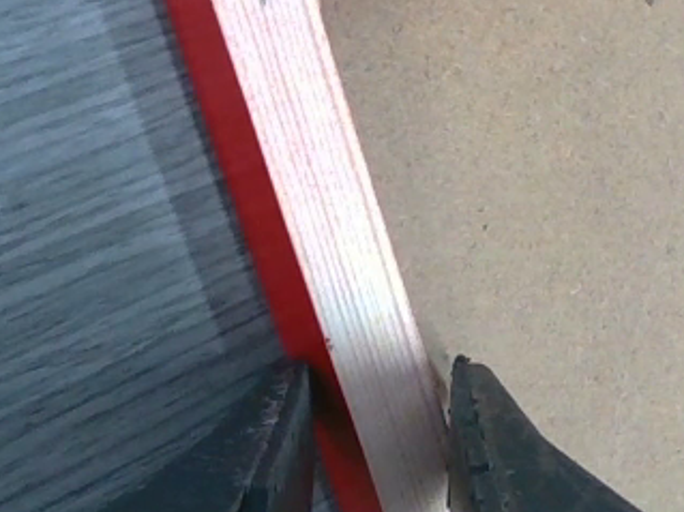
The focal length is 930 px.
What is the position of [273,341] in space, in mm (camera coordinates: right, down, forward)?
(-11, 14, 149)

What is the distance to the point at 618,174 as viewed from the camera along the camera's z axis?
0.544 feet

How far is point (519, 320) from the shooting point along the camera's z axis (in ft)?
0.523

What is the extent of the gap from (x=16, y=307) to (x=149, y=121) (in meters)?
0.033

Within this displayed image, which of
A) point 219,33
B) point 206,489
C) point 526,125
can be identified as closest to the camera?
point 206,489

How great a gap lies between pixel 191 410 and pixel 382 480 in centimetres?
3.2

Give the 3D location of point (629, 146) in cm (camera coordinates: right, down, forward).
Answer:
(5.2, -2.0, 16.7)

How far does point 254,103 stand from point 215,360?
0.041 m

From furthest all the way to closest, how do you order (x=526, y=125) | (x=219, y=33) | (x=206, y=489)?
1. (x=526, y=125)
2. (x=219, y=33)
3. (x=206, y=489)

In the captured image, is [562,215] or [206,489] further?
[562,215]

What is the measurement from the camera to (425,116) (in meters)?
0.149

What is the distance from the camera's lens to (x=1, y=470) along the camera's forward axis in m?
0.134

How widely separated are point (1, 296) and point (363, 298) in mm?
52

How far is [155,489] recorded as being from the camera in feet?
0.304

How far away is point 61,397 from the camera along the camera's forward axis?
136 mm

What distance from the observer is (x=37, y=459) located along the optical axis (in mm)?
136

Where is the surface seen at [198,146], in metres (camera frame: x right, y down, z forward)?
(-0.022, -0.017, 0.142)

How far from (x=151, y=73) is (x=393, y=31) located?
1.49 inches

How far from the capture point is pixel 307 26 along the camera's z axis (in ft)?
0.439

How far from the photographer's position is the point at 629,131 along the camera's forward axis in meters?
0.166

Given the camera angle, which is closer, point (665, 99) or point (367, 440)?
point (367, 440)

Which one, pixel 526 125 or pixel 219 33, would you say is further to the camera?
pixel 526 125

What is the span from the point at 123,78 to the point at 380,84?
0.039m
